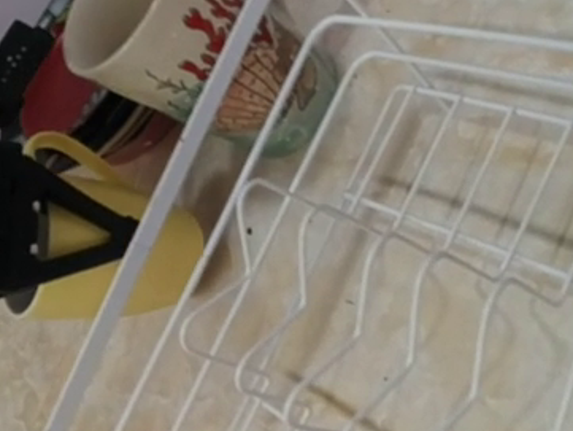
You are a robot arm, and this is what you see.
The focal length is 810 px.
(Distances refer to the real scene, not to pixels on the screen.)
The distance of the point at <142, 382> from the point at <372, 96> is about 20.0 centimetres.
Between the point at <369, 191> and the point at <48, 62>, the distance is 33.3 centimetres.
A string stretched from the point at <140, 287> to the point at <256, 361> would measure 7.5 centimetres.
